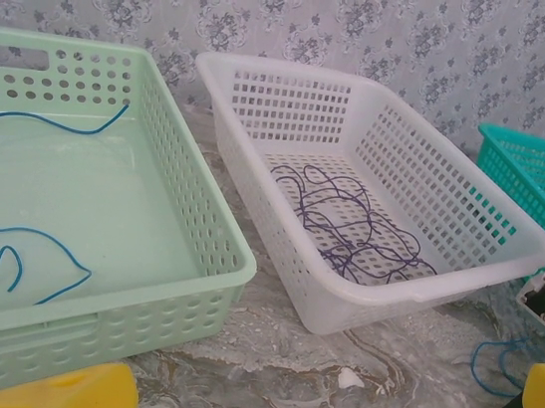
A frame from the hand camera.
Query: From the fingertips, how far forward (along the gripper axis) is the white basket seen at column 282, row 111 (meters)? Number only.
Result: 0.429
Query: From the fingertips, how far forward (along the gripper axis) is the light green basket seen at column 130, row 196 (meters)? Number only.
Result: 0.277
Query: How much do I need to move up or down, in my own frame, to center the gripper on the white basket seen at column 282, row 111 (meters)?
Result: up by 0.007
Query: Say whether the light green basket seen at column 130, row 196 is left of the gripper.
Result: yes
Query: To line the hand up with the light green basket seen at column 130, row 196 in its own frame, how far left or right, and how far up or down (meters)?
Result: left by 0.187 and down by 0.050
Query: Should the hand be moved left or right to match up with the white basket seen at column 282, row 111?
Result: left
